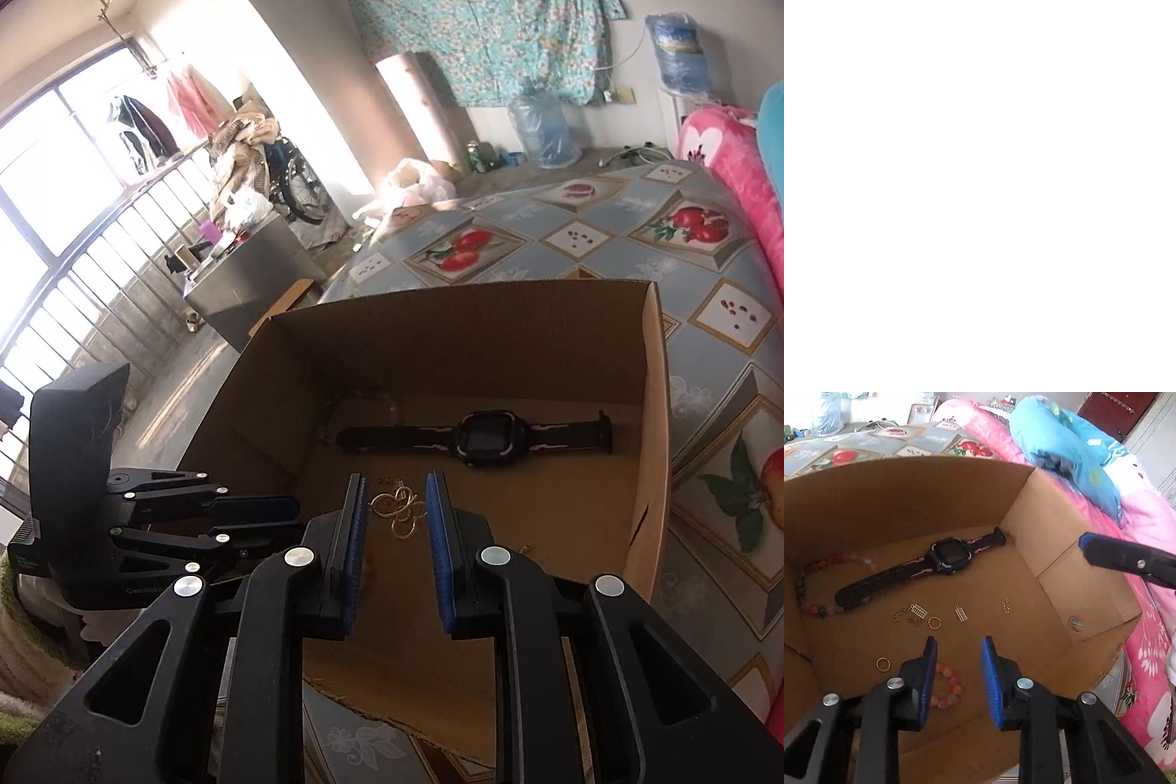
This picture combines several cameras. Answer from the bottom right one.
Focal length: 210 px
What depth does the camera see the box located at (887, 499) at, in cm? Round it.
~17 centimetres
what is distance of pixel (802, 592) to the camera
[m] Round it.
~0.15 metres
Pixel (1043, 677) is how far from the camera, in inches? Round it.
~9 inches
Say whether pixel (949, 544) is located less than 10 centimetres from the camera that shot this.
no
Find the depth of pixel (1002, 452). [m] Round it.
~0.47 metres
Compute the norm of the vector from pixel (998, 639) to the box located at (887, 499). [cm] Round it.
~18 centimetres
